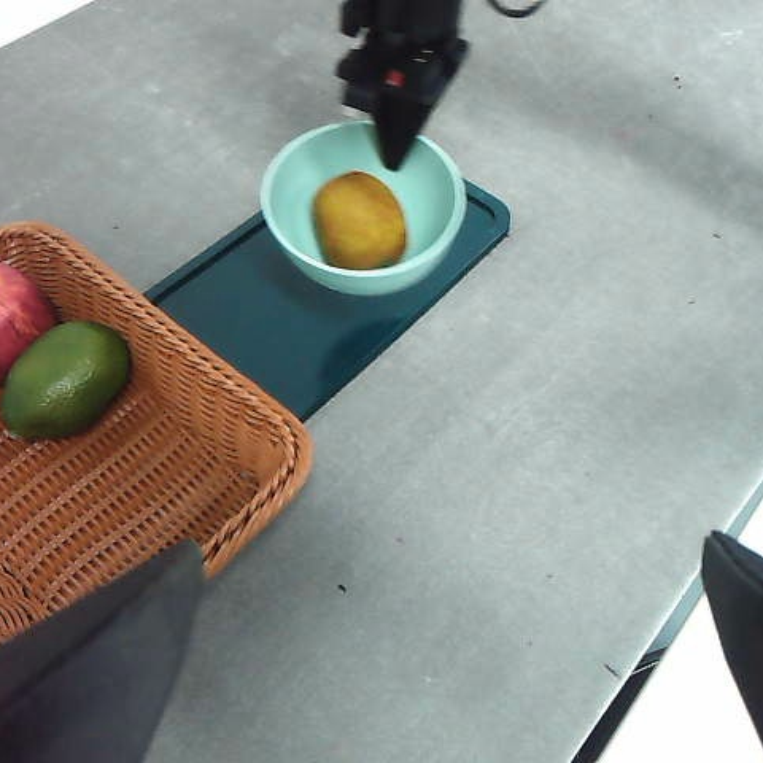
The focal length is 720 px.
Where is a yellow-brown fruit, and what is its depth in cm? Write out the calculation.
Pixel: (360, 218)
Edge pixels: (313, 220), (404, 220)
Apparent span = 404 − 313 = 91 px
Physical span ≈ 6.3 cm
Depth = focal length × physical span / apparent span = 720 × 6.3 / 91 = 49.8 cm
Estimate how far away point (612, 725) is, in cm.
39.0
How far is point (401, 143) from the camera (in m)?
0.49
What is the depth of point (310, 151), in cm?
50.4
